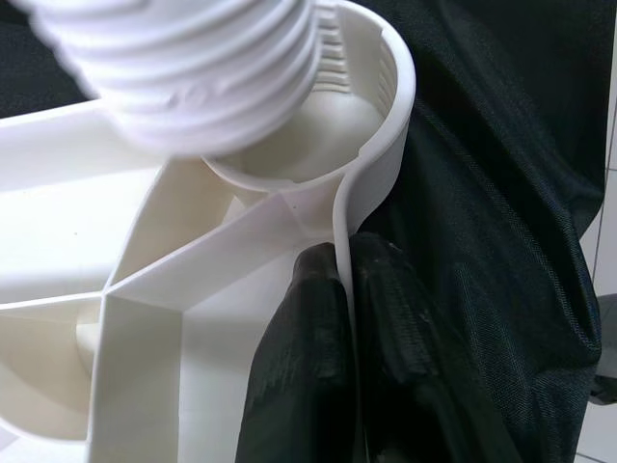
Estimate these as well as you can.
1. If you measured straight from the surface at (19, 120) to the surface at (25, 201) with a ruler, what would you get? Answer in a sentence.
Measured point to point, the surface at (19, 120) and the surface at (25, 201) are 41 millimeters apart.
2. Checking: how far is the surface at (398, 104) from my camera right now? Answer in a sentence.
Measured from the camera, the surface at (398, 104) is 86 millimeters away.
3. Looking at this photo, what's the depth of the surface at (383, 257)? Answer in a sentence.
Measured from the camera, the surface at (383, 257) is 75 millimeters away.
4. distance camera the surface at (86, 356)
Answer in a sentence.
The surface at (86, 356) is at a depth of 123 millimeters.
5. Find the depth of the surface at (19, 120). Answer in a sentence.
The surface at (19, 120) appears at a camera distance of 129 millimeters.
6. How far off is the surface at (25, 201) from whoever took this picture? Answer in a sentence.
The range from the camera to the surface at (25, 201) is 157 millimeters.
